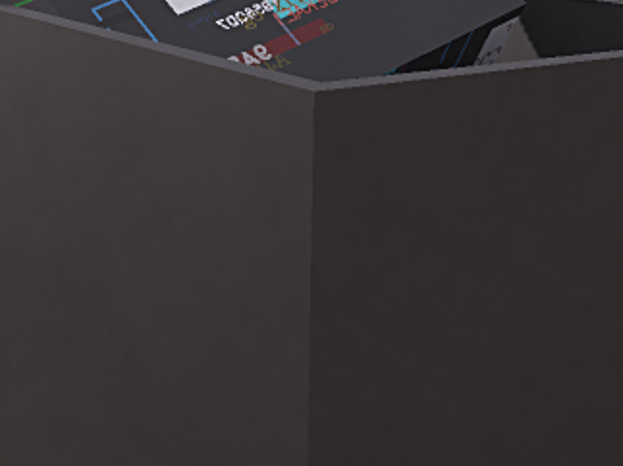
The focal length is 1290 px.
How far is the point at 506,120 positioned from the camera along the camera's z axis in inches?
15.18

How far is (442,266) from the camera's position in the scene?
384 millimetres

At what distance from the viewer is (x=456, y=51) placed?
1.818 ft

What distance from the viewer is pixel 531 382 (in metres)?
0.423

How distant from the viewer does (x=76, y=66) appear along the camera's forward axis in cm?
44.4

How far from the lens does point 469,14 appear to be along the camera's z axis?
55.1 centimetres

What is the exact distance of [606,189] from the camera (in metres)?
0.423
